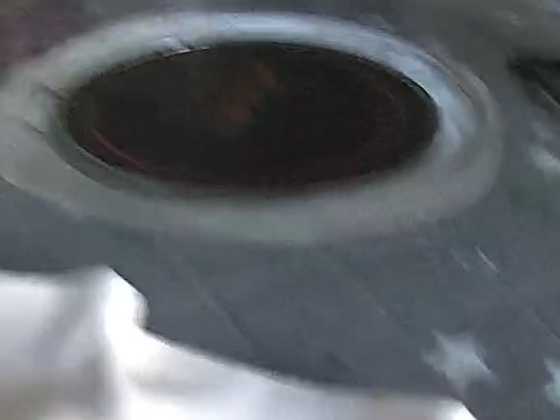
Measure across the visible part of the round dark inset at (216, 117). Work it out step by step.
Actual size ≈ 22.2 cm
Endpoints: (63, 117), (436, 117)
Apparent size = 436 − 63 = 373 px
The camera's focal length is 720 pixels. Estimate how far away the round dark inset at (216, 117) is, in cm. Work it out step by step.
Depth = focal length × actual size ÷ apparent size = 720 × 22.2 ÷ 373 = 42.9 cm
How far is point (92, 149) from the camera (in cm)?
37.4
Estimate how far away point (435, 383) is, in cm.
24.4
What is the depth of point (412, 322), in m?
0.269
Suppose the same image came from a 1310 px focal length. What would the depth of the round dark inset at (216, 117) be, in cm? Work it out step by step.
Depth = focal length × actual size ÷ apparent size = 1310 × 22.2 ÷ 373 = 78.0 cm
